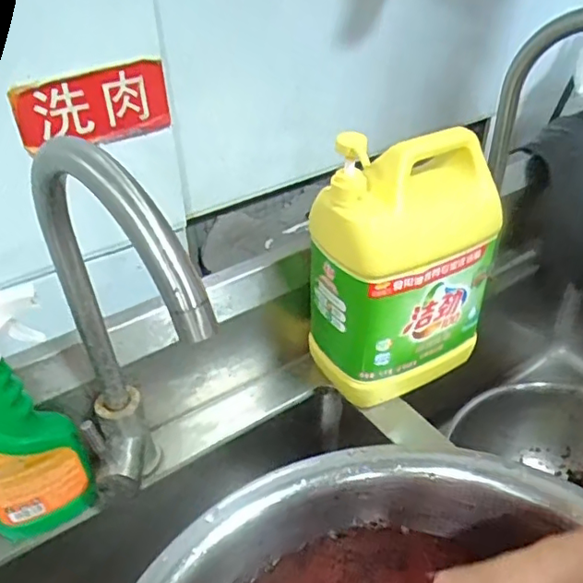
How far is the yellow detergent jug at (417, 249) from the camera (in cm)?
64.0
